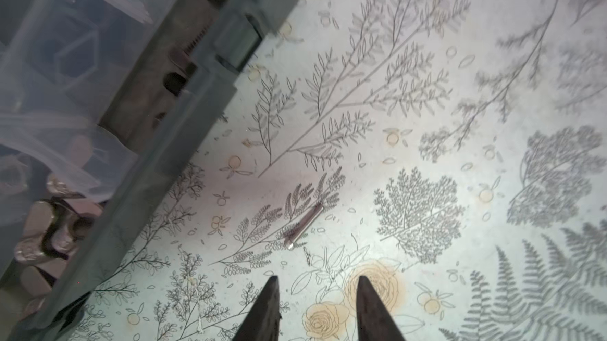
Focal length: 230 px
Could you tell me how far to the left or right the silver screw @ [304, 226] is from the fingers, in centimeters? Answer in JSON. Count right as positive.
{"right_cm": -1.2}
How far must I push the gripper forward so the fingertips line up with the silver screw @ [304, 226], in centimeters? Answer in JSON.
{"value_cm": 5.7}
